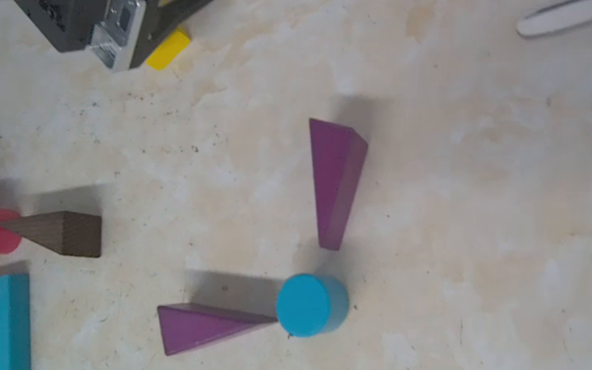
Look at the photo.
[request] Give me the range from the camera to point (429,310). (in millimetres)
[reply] I'd estimate 243 millimetres.
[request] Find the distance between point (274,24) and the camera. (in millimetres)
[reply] Approximately 306 millimetres.
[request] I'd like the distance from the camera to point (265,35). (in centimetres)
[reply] Close to 30.8 centimetres.
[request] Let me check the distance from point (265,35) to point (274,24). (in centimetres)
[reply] I get 0.9 centimetres.
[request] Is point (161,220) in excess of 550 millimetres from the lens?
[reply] Nope.
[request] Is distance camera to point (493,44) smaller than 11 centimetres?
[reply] Nope.
